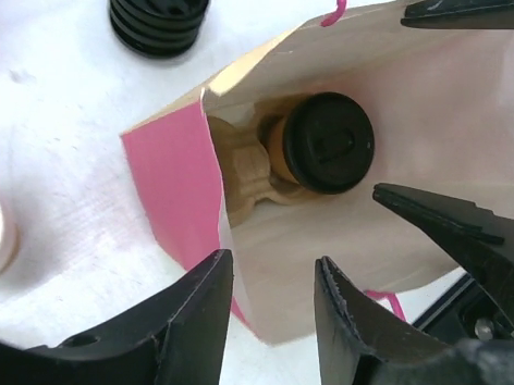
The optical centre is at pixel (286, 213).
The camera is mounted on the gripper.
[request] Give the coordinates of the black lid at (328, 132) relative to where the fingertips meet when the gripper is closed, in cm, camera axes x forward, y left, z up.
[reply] (21.7, -4.1, 8.7)
